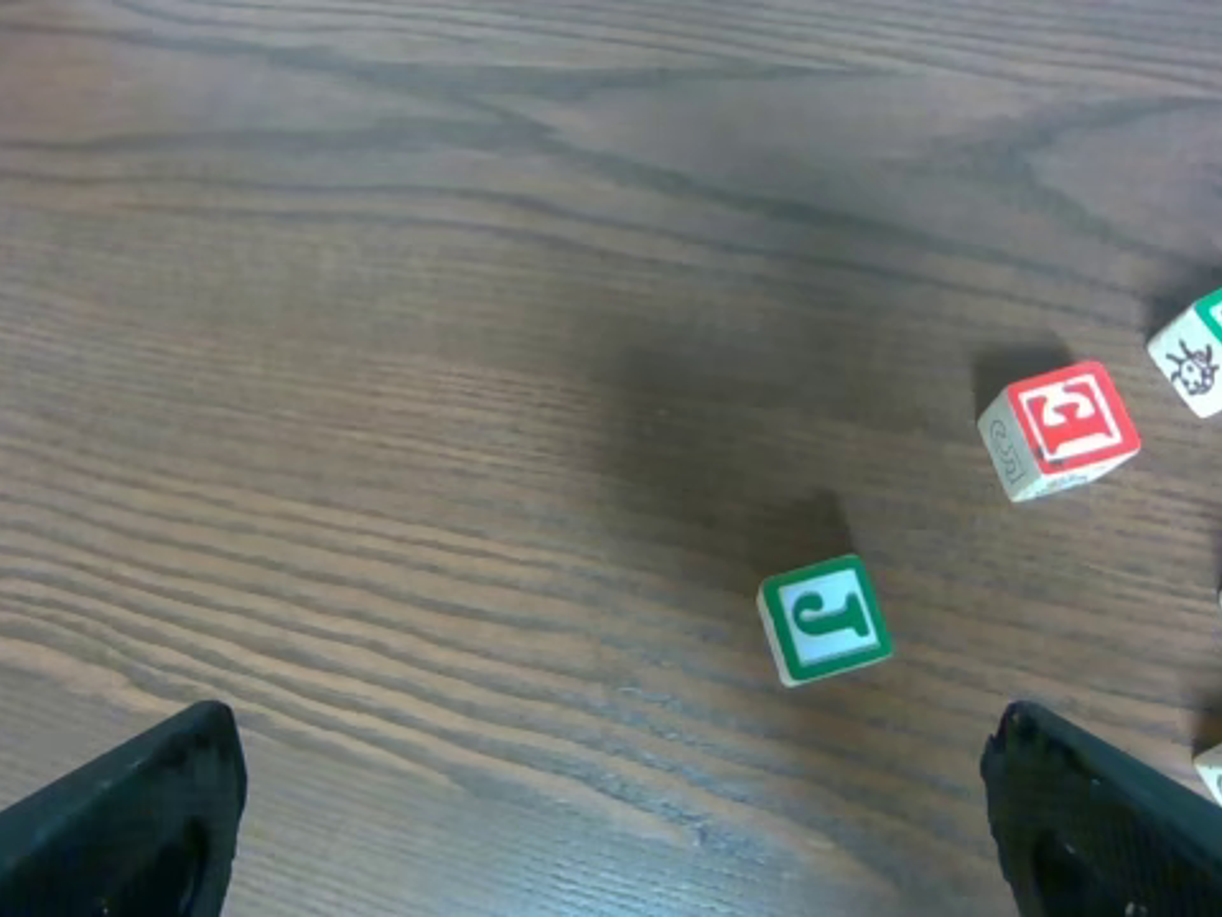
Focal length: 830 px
How far is the green block seen at (x=818, y=599) from me, looking through this camera? Roughly is fine.

23 centimeters

From where this photo was taken, how far away is the red-lettered block seen at (x=1055, y=424)? Roughly is fine.

24 centimeters

With the gripper opened to 1.3 centimeters, will the green block seen at (x=818, y=599) fit between the fingers? (Y/N)

N

Can you estimate how far the red-lettered block seen at (x=1055, y=424) is from the green block seen at (x=818, y=599)? Roughly is fine.

9 centimeters

